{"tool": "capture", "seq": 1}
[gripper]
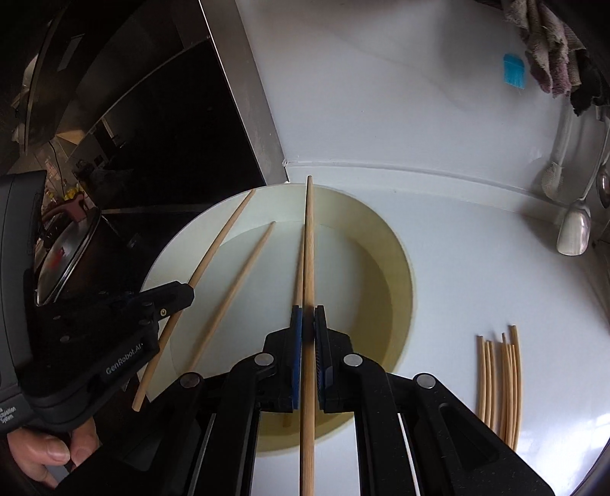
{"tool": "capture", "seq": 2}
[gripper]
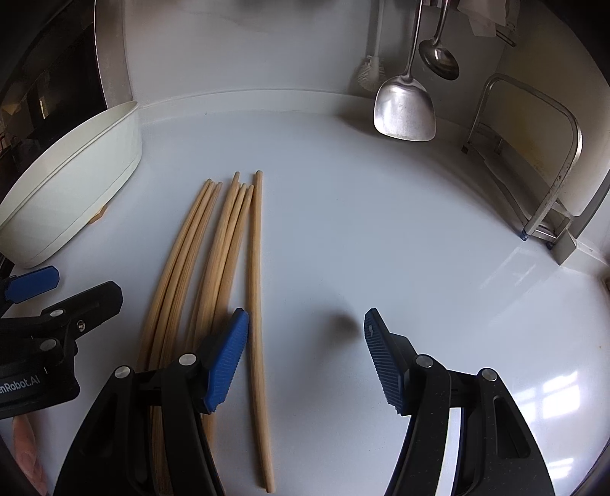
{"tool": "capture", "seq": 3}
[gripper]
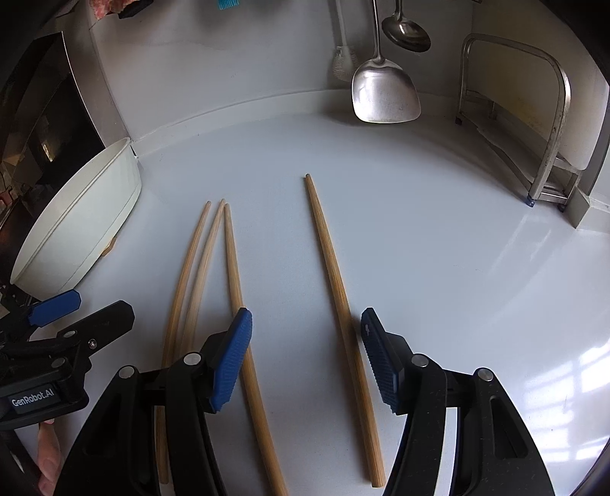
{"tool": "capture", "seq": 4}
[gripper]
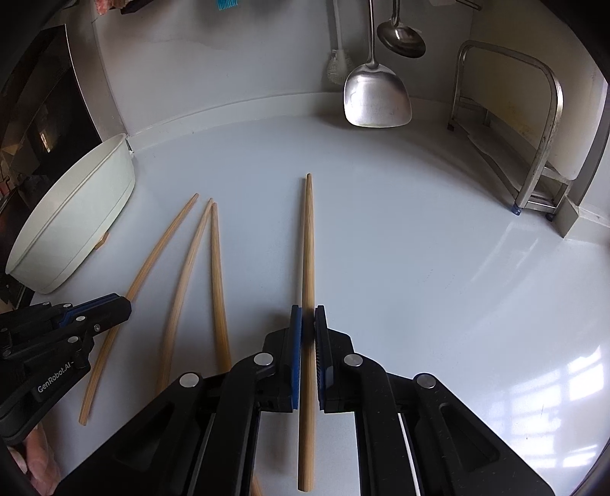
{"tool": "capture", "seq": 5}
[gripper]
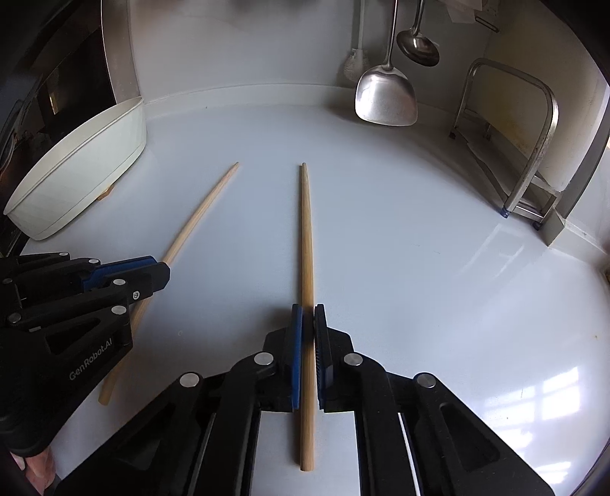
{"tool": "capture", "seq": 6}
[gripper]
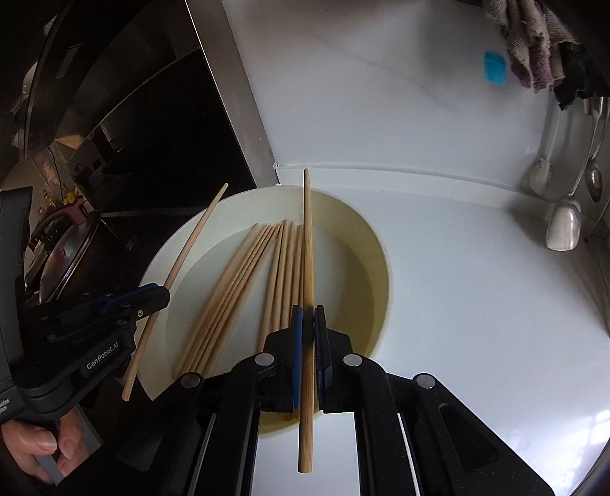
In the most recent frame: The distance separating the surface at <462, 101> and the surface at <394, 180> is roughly 7.0 inches.
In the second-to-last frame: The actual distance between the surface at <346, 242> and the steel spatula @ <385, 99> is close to 9.8 inches.
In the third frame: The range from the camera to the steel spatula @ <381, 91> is 9.2 inches.
